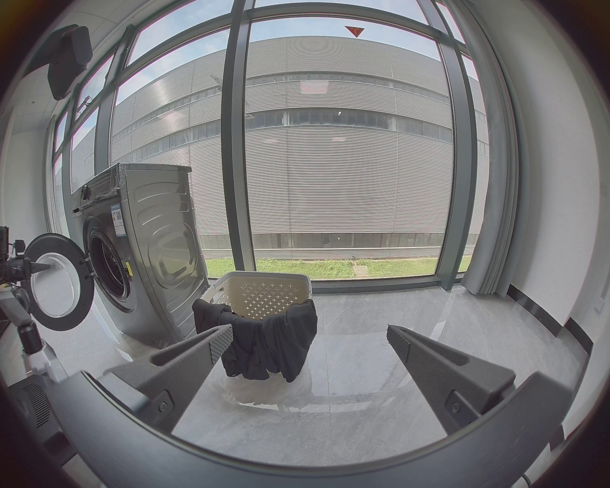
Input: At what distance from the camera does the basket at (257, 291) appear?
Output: roughly 70.0 centimetres
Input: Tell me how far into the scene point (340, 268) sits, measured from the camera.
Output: roughly 107.8 centimetres
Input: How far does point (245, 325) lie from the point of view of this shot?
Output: roughly 43.6 centimetres
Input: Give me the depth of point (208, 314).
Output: roughly 43.2 centimetres
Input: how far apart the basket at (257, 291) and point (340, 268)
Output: roughly 58.4 centimetres
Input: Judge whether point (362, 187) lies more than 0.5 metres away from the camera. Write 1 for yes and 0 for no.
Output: 1
